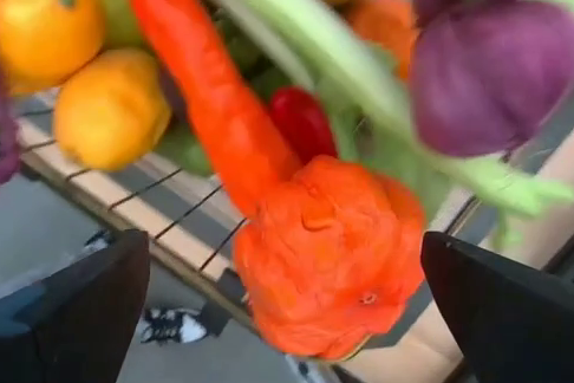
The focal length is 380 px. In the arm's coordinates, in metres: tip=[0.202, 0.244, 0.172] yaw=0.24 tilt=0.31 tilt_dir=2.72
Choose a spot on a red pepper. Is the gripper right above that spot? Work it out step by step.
Red pepper: at (297, 112)
Where the gripper would land: (302, 225)
Offset right in the image ≈ -0.010 m
Offset up in the image ≈ 0.038 m
Image right, in the arm's axes = (cos(yaw), sin(yaw)) = (cos(0.24), sin(0.24)) = (0.971, 0.238)
Image up, in the arm's axes = (-sin(yaw), cos(yaw)) = (-0.238, 0.971)
Move = offset right × image right + offset up × image up = -0.010 × (0.971, 0.238) + 0.038 × (-0.238, 0.971) = (-0.019, 0.035) m
New position = tip + move = (0.202, 0.244) + (-0.019, 0.035) = (0.183, 0.279) m
Distance to move = √((-0.019)² + 0.035²) = 0.040 m
Lined up (within 0.02 m)? 0.040 ≥ 0.02, so no
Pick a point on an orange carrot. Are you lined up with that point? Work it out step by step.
Orange carrot: at (252, 155)
Where the gripper would land: (302, 225)
Offset right in the image ≈ -0.026 m
Offset up in the image ≈ 0.020 m
Image right, in the arm's axes = (cos(yaw), sin(yaw)) = (cos(0.24), sin(0.24)) = (0.971, 0.238)
Image up, in the arm's axes = (-sin(yaw), cos(yaw)) = (-0.238, 0.971)
Move = offset right × image right + offset up × image up = -0.026 × (0.971, 0.238) + 0.020 × (-0.238, 0.971) = (-0.030, 0.013) m
New position = tip + move = (0.202, 0.244) + (-0.030, 0.013) = (0.172, 0.257) m
Distance to move = √((-0.030)² + 0.013²) = 0.033 m
Lined up (within 0.02 m)? 0.033 ≥ 0.02, so no
